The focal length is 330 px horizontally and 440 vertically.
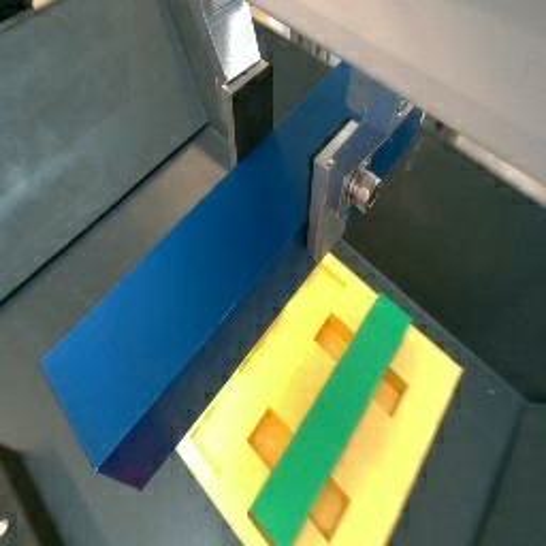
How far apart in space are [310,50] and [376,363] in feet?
0.920

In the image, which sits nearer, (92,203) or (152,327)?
(152,327)

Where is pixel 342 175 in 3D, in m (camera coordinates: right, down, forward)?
(0.028, -0.027, 0.125)

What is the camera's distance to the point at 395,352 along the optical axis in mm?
342

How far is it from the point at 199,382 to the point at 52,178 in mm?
432

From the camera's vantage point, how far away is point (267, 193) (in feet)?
0.499

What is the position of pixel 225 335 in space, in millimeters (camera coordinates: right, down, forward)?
(-17, 19, 134)

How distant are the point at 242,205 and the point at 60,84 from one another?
0.441 meters

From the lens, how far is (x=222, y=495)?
0.287 meters

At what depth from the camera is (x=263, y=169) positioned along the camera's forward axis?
0.521 ft

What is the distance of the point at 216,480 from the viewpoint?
0.958 ft

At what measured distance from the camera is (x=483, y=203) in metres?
0.304

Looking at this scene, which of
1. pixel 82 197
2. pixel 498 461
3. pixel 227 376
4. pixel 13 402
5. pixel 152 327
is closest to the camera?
pixel 152 327

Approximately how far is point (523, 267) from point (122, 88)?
529 mm

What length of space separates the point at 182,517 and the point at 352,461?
0.566 ft

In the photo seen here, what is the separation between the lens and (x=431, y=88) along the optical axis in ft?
0.209

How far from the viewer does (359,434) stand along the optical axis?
308 millimetres

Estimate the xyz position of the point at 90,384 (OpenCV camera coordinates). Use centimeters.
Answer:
(-6.4, 3.0, 11.9)

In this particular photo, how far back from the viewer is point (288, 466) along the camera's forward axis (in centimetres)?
27.1

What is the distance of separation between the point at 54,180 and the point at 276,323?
13.45 inches

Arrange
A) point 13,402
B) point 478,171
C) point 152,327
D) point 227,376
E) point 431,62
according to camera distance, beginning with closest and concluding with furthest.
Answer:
1. point 431,62
2. point 152,327
3. point 227,376
4. point 478,171
5. point 13,402

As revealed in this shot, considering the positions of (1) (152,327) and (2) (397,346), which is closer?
(1) (152,327)

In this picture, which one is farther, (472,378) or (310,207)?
(472,378)
